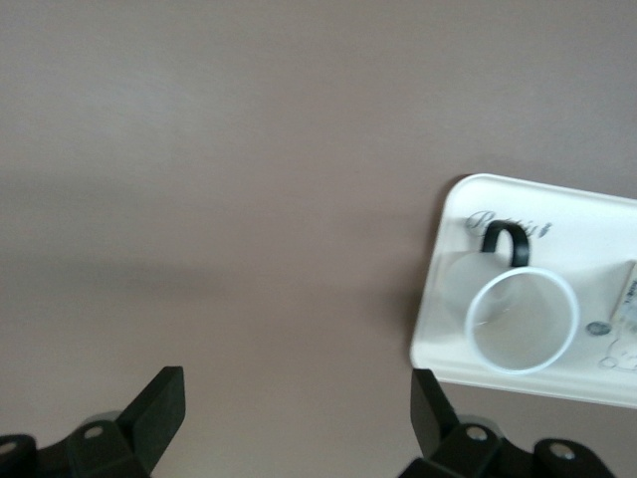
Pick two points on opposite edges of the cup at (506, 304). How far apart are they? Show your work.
Physical span ≈ 8.7 cm
Edges: (467, 338), (548, 270)
Apparent span = sqrt((548 - 467)^2 + (338 - 270)^2) = 106 px
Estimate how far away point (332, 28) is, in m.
0.348
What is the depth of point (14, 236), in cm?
37.8
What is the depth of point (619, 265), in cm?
40.2
